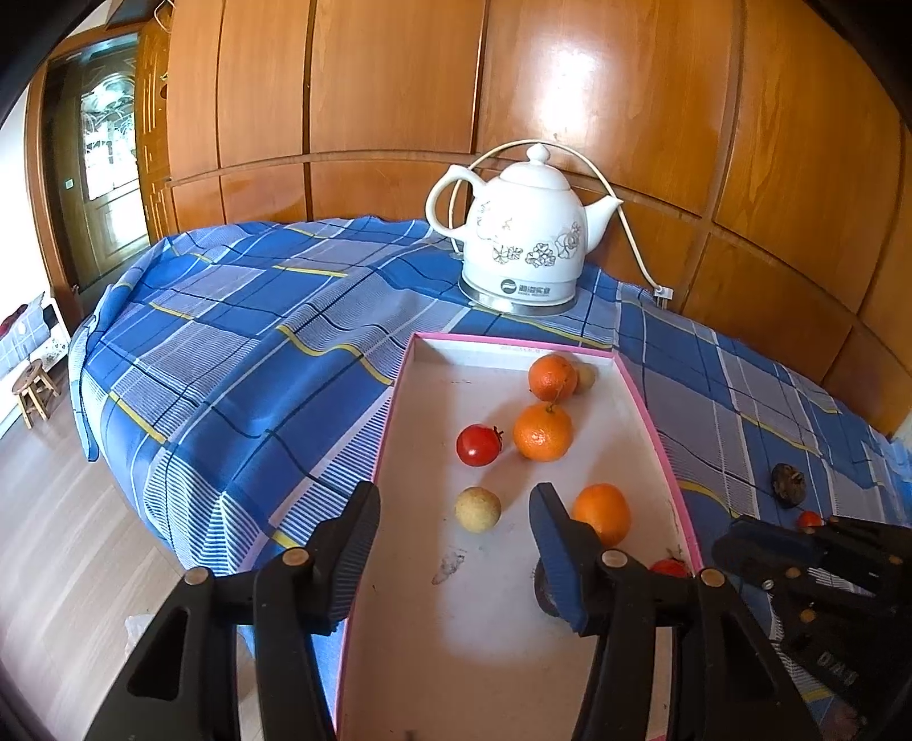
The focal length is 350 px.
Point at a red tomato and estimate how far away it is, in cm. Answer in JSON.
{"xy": [479, 443], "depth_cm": 21.8}
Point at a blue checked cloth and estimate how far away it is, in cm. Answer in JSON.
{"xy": [235, 369], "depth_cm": 26.3}
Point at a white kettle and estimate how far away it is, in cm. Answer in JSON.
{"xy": [527, 235], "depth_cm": 33.3}
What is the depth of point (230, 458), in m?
0.216
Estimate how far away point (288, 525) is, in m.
0.185
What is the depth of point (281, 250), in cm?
52.9
